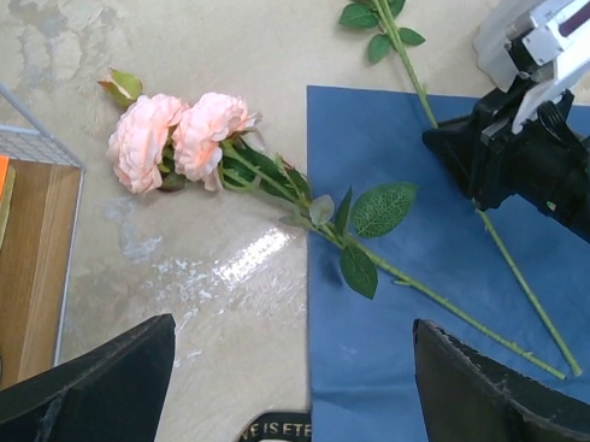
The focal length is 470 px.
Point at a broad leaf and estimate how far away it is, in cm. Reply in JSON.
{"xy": [381, 208], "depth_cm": 33.1}
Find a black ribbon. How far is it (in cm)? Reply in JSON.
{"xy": [290, 426], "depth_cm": 37.7}
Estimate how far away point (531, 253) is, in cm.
44.5
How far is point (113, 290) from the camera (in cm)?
37.1
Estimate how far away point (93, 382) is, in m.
0.093
